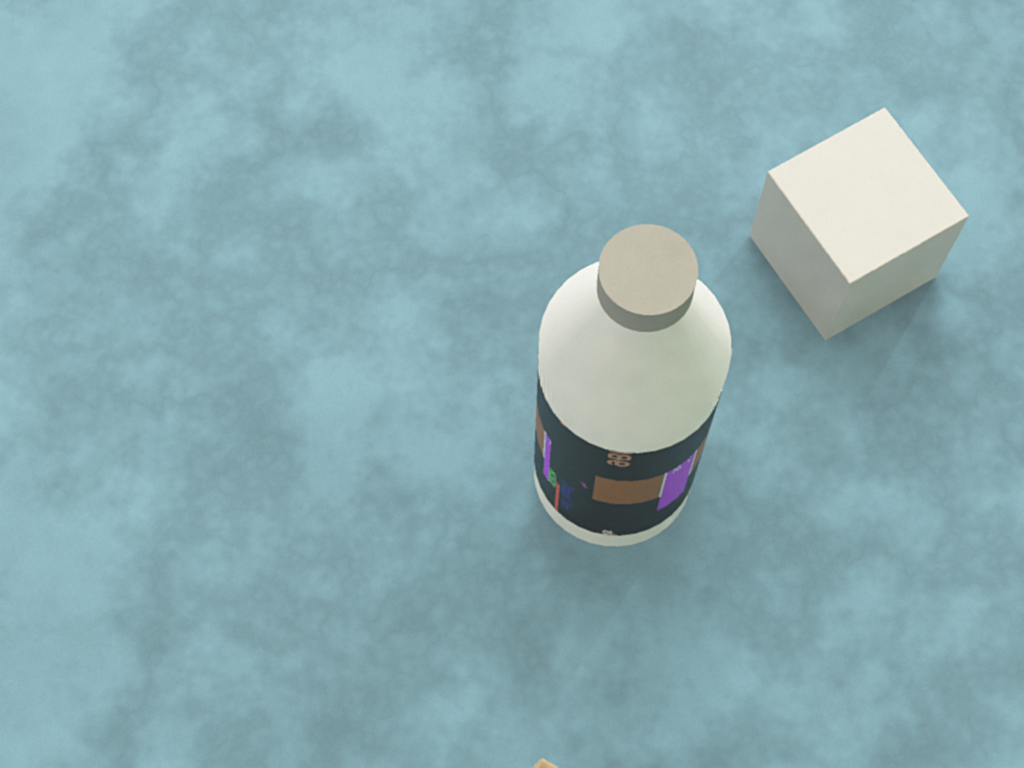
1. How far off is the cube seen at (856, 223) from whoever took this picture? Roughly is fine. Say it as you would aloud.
six hundred seventy-two millimetres
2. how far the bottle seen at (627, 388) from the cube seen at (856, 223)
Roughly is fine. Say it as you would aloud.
one hundred seventy millimetres
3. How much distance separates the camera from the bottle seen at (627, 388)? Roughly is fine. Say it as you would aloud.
five hundred forty-eight millimetres
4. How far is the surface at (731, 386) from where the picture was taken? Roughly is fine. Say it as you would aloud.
seven hundred eight millimetres
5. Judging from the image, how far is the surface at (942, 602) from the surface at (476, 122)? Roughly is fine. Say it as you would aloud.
two hundred eighty-one millimetres
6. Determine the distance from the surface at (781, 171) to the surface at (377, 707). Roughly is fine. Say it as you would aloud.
two hundred sixty-one millimetres
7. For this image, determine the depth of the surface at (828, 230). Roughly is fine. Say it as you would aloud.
six hundred seventy-one millimetres
